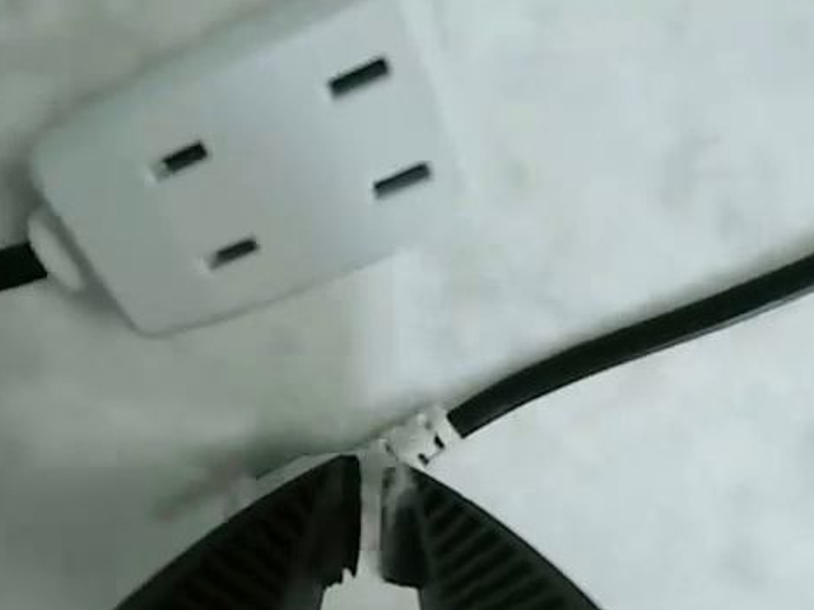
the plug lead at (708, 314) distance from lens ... 5 inches.
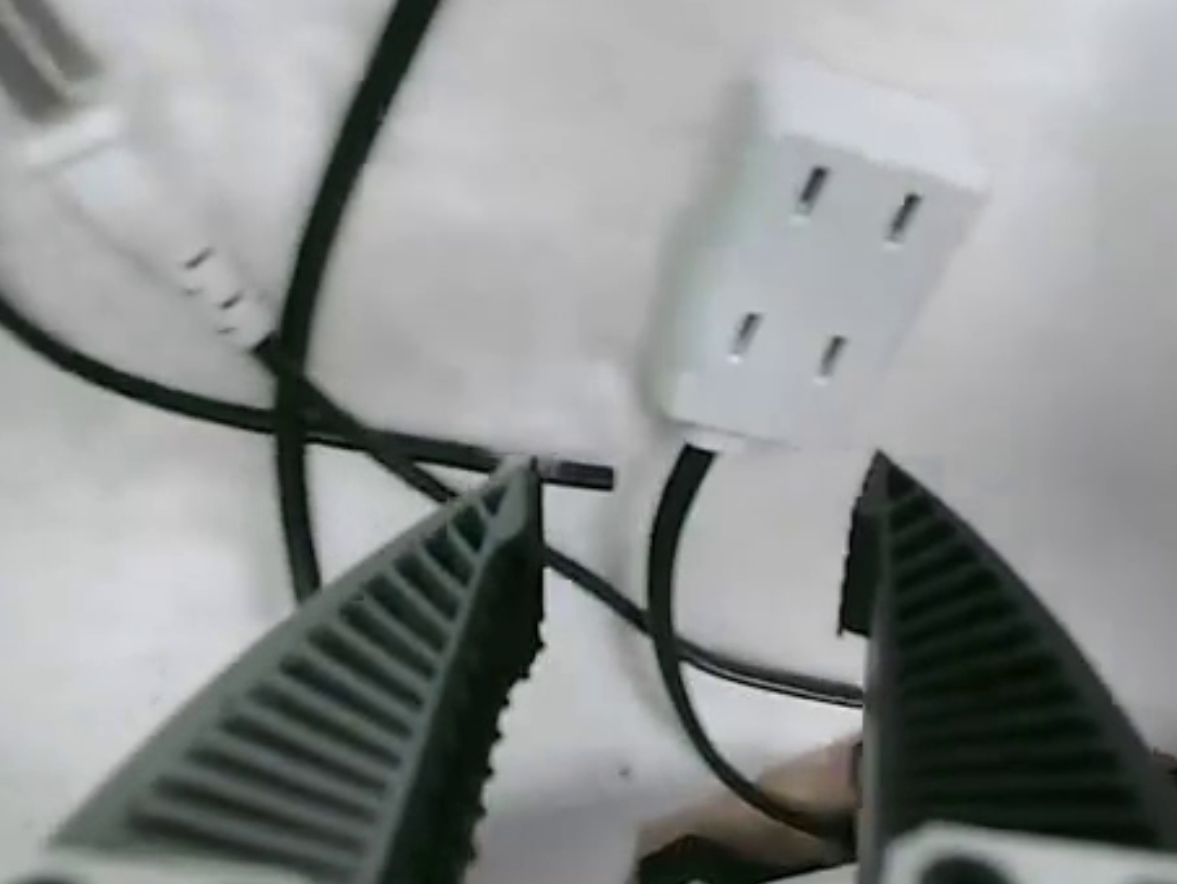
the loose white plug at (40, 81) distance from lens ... 5 inches.
